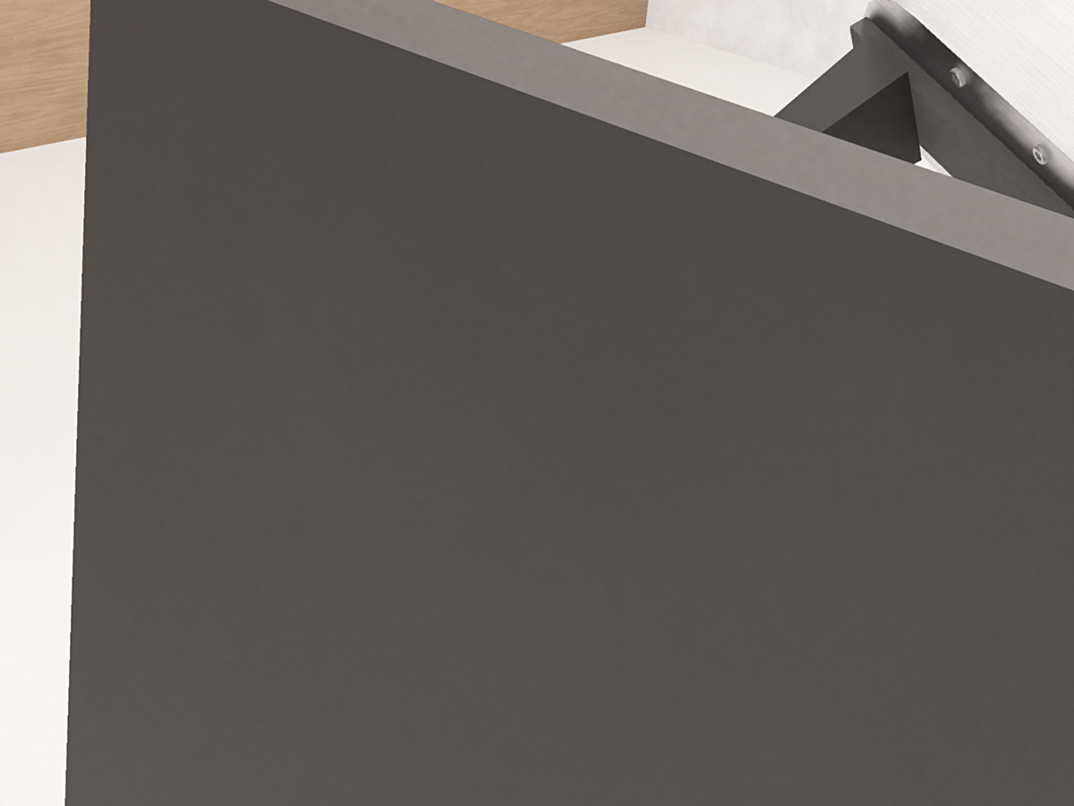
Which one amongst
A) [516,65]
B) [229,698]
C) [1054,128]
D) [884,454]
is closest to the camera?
[884,454]

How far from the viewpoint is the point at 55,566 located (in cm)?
242.4

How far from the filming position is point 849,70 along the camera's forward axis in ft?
2.171

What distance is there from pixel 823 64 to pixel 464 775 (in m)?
4.070

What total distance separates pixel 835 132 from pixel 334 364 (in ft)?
1.131

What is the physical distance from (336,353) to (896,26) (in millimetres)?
362

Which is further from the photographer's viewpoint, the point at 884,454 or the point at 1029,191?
the point at 1029,191

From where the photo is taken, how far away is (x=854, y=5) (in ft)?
13.977

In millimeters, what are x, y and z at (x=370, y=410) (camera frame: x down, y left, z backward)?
(1, 21, -330)

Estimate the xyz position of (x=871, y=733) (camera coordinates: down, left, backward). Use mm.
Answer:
(36, -36, -283)

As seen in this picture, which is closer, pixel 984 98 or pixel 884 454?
pixel 884 454

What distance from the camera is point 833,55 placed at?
430.9cm

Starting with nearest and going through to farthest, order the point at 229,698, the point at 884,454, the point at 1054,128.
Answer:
the point at 884,454, the point at 229,698, the point at 1054,128

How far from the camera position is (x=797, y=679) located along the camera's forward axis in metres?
0.288

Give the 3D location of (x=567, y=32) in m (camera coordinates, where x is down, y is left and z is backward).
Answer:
(-0.625, -0.052, -4.398)

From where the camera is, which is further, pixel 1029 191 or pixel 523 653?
pixel 1029 191

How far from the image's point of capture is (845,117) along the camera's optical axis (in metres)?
0.655

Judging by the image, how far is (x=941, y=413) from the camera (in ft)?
0.876

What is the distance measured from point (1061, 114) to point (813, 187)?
0.359 metres

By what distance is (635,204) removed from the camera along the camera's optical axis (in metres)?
0.291

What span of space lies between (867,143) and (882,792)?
40.0cm

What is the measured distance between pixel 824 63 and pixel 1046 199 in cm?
375.0

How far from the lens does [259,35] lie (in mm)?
330
